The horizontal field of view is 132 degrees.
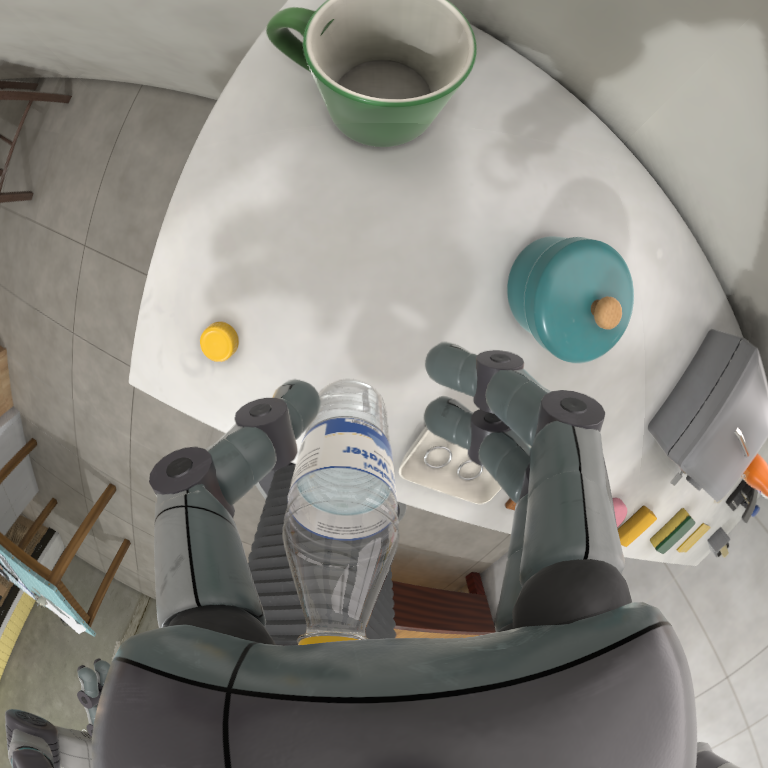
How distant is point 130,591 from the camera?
6.396ft

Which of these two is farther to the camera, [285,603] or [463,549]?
[463,549]

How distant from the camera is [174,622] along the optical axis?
3.9cm

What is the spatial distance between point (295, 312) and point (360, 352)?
6.0 centimetres

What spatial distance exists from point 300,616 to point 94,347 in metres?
1.329

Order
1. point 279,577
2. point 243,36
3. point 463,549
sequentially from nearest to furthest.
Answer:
point 243,36, point 279,577, point 463,549

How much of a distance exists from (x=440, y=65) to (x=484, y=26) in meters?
0.094

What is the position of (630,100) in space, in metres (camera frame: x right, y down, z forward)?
(0.179, -0.206, 0.129)

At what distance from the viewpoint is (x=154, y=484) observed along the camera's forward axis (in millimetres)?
70

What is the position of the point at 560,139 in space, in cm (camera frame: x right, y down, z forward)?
(13.9, -19.2, 18.5)

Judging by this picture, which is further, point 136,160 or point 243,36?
point 136,160

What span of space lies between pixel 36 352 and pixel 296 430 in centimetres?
193.2

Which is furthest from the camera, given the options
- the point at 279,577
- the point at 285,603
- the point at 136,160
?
the point at 136,160

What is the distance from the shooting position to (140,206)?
2.683 feet

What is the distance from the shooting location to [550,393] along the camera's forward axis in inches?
3.15

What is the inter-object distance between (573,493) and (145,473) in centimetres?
184.0

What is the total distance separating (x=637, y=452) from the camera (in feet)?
1.108

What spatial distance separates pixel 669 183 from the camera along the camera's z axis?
182 mm

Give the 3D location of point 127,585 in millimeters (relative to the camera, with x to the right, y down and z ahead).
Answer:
(-2315, 1819, 1973)

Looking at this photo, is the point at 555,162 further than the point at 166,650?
Yes

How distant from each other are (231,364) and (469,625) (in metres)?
1.832

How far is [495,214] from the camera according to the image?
0.708 feet

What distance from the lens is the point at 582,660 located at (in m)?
0.021
